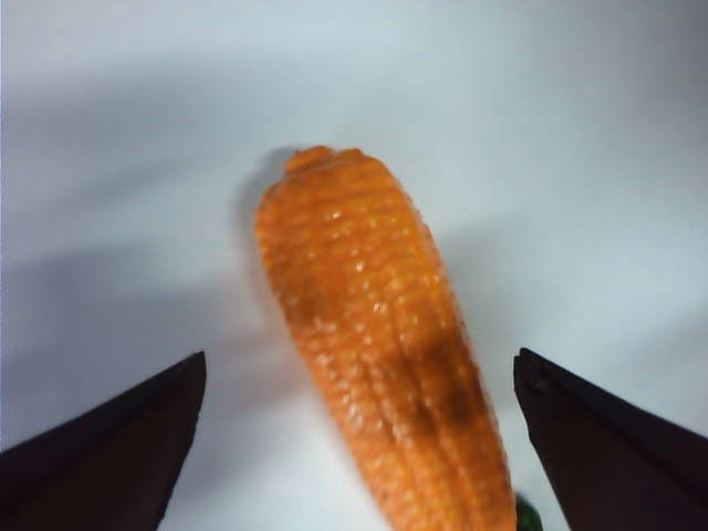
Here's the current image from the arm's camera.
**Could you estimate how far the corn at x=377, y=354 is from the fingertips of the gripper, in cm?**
0.7

